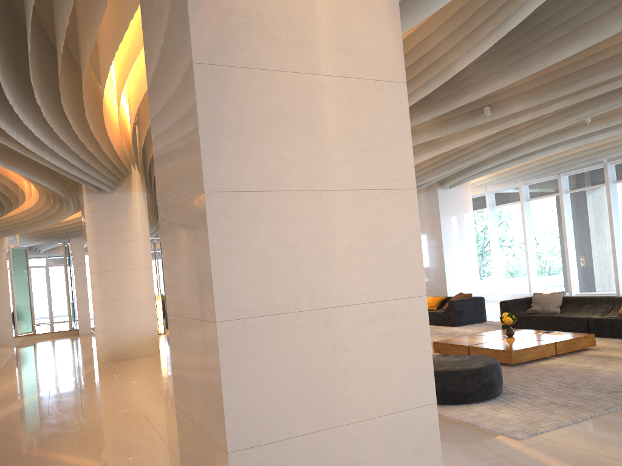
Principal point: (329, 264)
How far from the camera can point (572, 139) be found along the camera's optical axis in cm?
1084

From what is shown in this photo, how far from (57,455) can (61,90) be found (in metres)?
4.15

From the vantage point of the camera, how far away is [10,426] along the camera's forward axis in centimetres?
623

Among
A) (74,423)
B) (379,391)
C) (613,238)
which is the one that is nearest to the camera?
(379,391)

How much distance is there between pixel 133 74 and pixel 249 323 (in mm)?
6176

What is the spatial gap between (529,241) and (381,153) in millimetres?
13880

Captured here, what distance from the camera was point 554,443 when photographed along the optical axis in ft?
13.3

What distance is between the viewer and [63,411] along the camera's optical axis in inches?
267

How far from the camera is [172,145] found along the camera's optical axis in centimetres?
313

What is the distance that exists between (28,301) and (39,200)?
7176mm

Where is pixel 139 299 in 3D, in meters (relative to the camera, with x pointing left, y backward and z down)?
(4.07, -11.52, 0.76)

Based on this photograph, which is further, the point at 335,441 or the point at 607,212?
the point at 607,212

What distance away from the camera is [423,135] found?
8.97m

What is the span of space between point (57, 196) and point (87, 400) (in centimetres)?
660

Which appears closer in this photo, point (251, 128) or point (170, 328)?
point (251, 128)

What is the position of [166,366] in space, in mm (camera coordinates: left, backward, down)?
(2962, -9758, 1863)

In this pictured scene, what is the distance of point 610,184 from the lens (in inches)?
523

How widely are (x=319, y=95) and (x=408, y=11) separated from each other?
238 centimetres

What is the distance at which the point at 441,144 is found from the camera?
10.1 meters

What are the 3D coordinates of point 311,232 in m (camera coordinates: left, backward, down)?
(0.10, -2.82, -0.16)

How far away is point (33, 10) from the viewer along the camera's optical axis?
253 inches

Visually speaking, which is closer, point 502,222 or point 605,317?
point 605,317

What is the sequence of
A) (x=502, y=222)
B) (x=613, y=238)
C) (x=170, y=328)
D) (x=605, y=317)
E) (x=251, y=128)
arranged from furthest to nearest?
1. (x=502, y=222)
2. (x=613, y=238)
3. (x=605, y=317)
4. (x=170, y=328)
5. (x=251, y=128)
